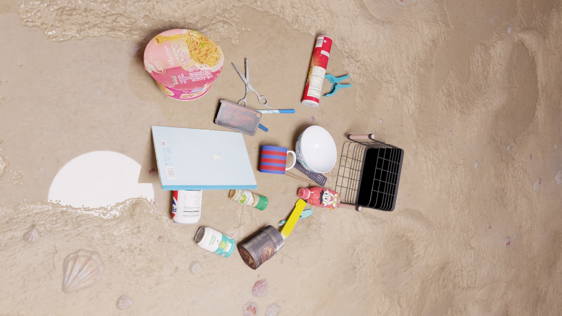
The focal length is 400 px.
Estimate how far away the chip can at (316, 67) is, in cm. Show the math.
Edges: (324, 35), (309, 106)
True span across the line of sight: about 22.3 cm
Span in the image = sqrt((324 - 309)^2 + (106 - 35)^2) = 73 px
Depth = focal length * true span / span in the image = 400 * 22.3 / 73 = 122.2 cm
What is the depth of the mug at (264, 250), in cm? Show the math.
Edges: (243, 261), (280, 232)
True span across the line of sight: about 13.2 cm
Span in the image = sqrt((280 - 243)^2 + (261 - 232)^2) = 47 px
Depth = focal length * true span / span in the image = 400 * 13.2 / 47 = 112.3 cm
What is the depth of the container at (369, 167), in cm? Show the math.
Edges: (372, 133), (359, 207)
True span across the line of sight: about 24.0 cm
Span in the image = sqrt((372 - 359)^2 + (207 - 133)^2) = 75 px
Depth = focal length * true span / span in the image = 400 * 24.0 / 75 = 128.0 cm
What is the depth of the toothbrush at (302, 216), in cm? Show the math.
Edges: (279, 225), (313, 210)
True span across the line of sight: about 11.5 cm
Span in the image = sqrt((313 - 279)^2 + (225 - 210)^2) = 37 px
Depth = focal length * true span / span in the image = 400 * 11.5 / 37 = 124.3 cm
